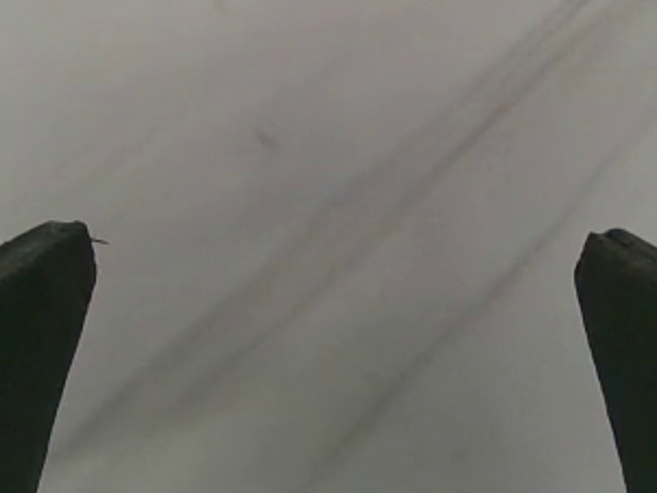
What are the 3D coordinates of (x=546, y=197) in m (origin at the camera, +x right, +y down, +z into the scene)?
(0.059, -0.013, 0.230)

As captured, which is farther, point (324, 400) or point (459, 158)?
point (459, 158)

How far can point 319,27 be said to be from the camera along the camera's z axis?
0.243 m

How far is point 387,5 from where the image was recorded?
24.9 cm

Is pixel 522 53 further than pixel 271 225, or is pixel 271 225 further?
pixel 522 53

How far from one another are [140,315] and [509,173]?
0.103 meters

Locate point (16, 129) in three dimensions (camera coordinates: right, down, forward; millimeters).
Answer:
(-81, -31, 223)

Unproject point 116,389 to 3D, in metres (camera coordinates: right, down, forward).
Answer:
(-0.048, 0.032, 0.201)

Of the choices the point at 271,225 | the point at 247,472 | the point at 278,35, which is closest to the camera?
the point at 247,472

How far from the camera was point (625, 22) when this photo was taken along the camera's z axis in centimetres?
25.5

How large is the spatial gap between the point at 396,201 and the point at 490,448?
65mm

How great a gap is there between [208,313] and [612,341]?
0.104m

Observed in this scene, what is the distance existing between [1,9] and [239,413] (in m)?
0.130

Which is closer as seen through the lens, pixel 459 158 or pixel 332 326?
pixel 332 326

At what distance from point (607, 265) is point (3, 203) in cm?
14.8

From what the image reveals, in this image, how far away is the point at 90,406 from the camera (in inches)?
7.85

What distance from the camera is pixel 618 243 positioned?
0.135 m

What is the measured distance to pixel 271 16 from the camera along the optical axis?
0.798 ft

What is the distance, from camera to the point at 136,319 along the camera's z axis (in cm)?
20.8

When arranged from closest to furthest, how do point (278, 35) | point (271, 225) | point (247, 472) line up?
point (247, 472), point (271, 225), point (278, 35)

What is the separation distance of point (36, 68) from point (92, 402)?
0.092m

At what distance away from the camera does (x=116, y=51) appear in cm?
23.4

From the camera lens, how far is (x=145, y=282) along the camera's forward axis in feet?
0.693
